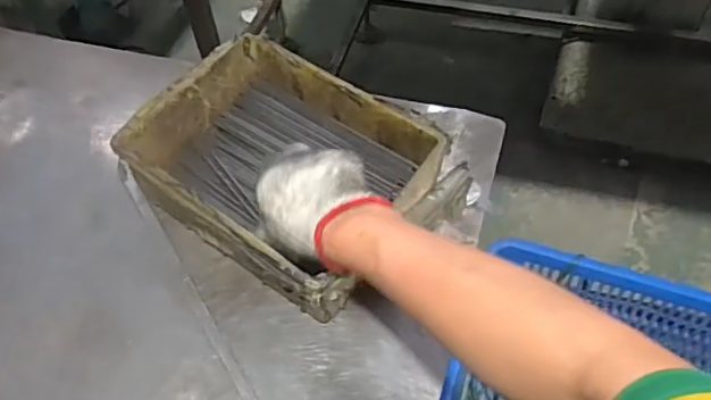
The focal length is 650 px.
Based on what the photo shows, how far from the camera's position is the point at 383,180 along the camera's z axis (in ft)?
1.914

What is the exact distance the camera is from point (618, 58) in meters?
1.596

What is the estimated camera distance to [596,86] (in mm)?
1561

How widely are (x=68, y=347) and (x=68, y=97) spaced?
0.295 meters

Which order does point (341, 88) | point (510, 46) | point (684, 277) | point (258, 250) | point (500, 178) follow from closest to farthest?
point (258, 250) → point (341, 88) → point (684, 277) → point (500, 178) → point (510, 46)

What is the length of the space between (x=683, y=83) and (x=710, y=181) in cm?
30.6

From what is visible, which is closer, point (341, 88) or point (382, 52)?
point (341, 88)

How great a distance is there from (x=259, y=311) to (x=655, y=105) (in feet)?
4.291

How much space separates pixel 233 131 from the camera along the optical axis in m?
0.641

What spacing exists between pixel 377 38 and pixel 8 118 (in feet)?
4.035

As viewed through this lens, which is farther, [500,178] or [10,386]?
[500,178]

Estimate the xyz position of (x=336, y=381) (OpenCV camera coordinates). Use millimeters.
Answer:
(-14, 139, 495)

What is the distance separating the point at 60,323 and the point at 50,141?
0.212 m

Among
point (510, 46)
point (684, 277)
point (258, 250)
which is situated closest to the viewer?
point (258, 250)

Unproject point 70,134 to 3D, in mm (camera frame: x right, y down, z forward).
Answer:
(-289, -66, 658)

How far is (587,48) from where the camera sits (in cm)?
162.6

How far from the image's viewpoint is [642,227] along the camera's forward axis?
1370mm

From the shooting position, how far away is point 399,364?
1.638 ft

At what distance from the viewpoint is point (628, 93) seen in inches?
61.06

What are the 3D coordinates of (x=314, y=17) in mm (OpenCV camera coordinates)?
(-116, -512, 1818)

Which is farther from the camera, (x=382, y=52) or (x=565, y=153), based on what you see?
(x=382, y=52)

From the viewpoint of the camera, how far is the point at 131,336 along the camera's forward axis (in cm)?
52.1

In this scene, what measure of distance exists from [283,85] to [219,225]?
184 millimetres
